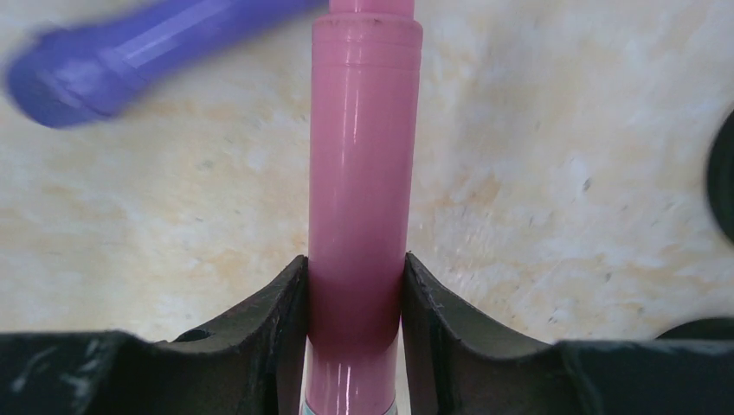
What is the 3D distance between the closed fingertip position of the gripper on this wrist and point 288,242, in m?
0.089

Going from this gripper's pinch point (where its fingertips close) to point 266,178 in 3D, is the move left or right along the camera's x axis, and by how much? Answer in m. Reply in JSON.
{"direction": "left", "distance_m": 0.056}

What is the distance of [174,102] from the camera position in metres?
0.219

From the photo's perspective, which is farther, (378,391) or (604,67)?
(604,67)

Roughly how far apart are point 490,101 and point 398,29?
0.127m

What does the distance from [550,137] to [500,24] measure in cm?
6.8

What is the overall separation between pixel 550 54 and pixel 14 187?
0.331m

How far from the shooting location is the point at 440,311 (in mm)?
89

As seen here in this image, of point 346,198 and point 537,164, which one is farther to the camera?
point 537,164

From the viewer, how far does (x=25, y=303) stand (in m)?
0.243

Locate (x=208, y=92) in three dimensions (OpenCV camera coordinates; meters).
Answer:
(-0.093, -0.068, 0.217)

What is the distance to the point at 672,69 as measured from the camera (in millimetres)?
200

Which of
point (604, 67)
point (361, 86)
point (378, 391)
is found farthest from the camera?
point (604, 67)

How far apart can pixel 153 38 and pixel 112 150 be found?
0.083 m

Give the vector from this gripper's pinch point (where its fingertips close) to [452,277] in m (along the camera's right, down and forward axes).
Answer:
(0.055, 0.020, 0.074)

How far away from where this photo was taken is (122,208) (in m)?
0.230

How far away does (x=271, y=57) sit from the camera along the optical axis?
212 millimetres

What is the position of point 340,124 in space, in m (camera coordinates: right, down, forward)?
(-0.007, -0.024, 0.103)

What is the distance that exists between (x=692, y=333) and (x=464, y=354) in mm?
238

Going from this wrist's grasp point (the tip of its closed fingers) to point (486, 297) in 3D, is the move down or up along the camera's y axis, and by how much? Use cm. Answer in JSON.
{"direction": "down", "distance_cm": 3.2}

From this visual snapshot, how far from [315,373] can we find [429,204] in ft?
0.397

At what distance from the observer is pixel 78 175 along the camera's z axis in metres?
0.229

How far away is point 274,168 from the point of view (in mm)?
221

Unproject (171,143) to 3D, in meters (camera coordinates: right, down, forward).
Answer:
(-0.117, -0.040, 0.222)

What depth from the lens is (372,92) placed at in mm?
100

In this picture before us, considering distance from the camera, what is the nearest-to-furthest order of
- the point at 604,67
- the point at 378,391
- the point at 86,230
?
1. the point at 378,391
2. the point at 604,67
3. the point at 86,230
